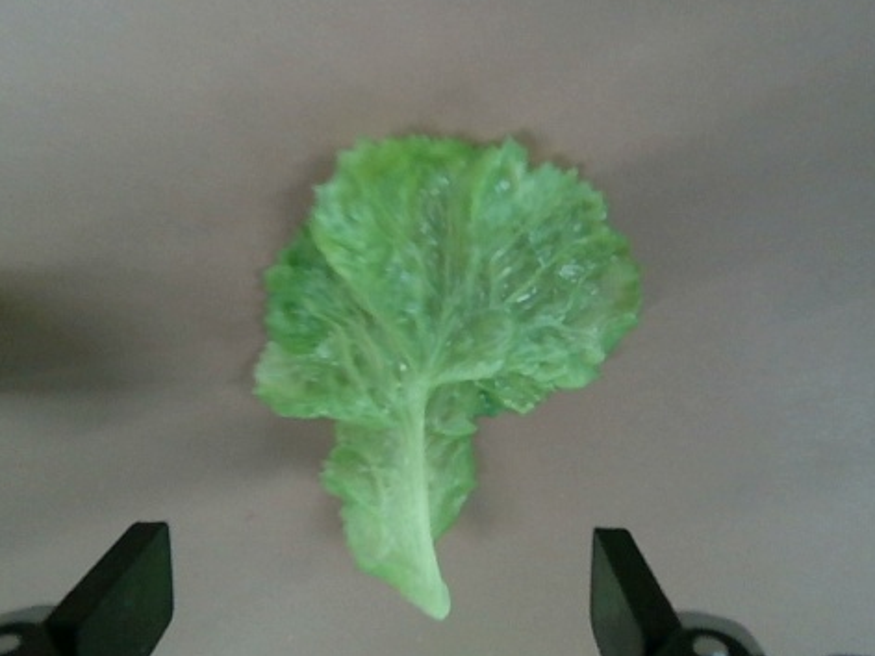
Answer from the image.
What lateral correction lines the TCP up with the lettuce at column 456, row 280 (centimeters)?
right: 1.8cm

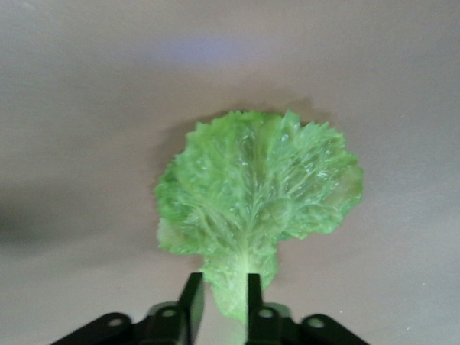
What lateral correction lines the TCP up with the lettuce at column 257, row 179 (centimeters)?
right: 1.6cm

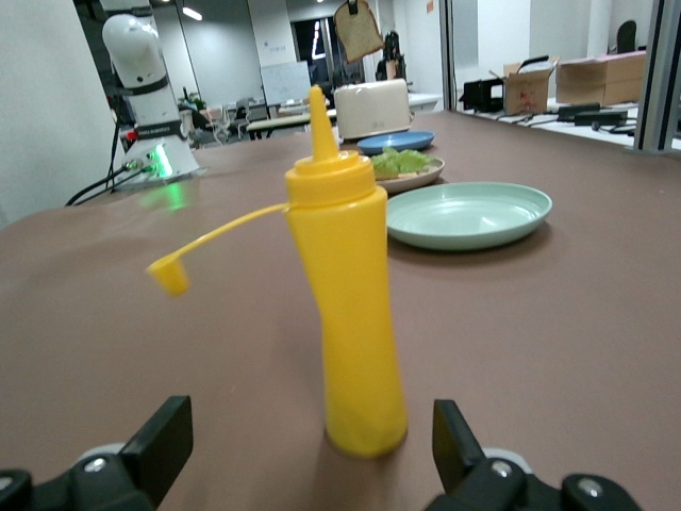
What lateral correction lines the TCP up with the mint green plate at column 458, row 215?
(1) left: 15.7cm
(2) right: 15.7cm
2

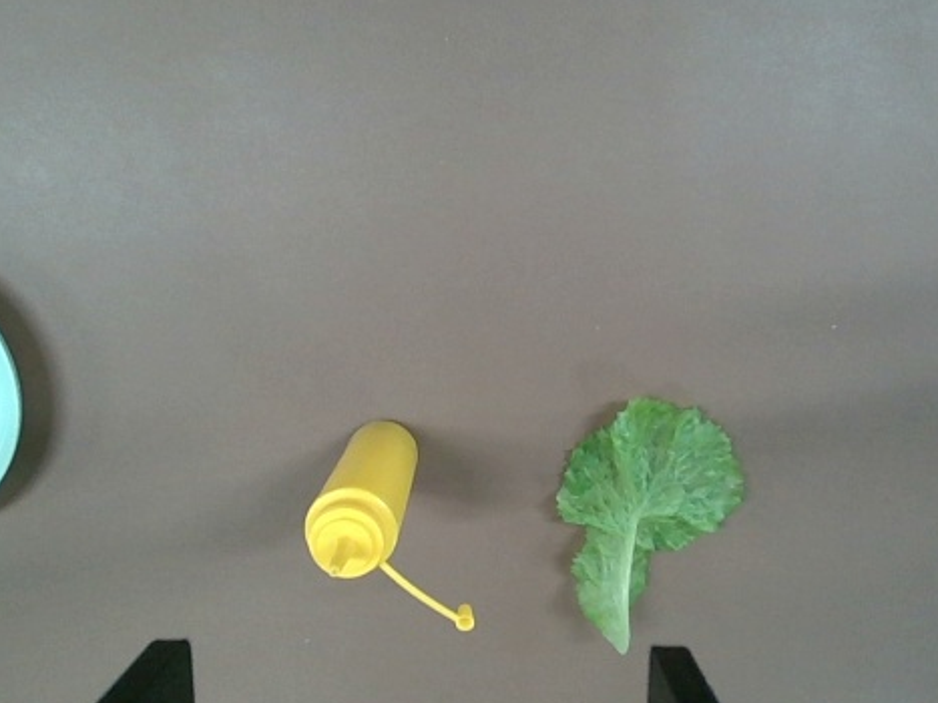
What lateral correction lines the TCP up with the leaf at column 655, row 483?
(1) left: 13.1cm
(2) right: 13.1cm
2

